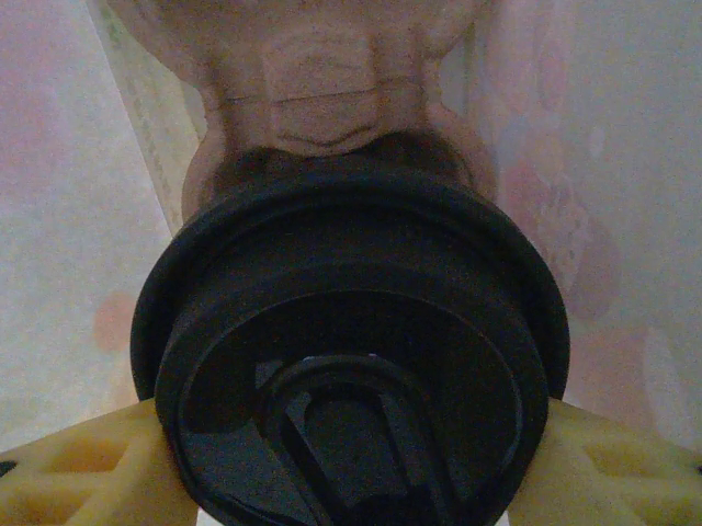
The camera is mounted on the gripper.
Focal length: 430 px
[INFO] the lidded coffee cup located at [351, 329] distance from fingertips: 3.1 cm
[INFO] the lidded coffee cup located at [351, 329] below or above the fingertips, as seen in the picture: above
